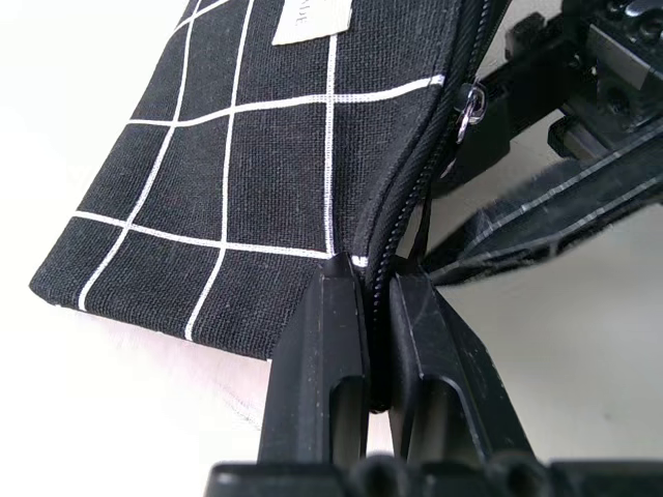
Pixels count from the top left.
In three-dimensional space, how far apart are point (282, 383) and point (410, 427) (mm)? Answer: Estimated: 22 mm.
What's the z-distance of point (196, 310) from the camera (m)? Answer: Approximately 0.121 m.
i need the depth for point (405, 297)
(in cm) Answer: I'd estimate 7.4 cm.
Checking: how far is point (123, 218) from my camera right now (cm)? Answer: Looks like 14.5 cm.
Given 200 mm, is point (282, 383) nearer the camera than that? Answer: yes
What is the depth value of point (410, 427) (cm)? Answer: 6.6 cm.
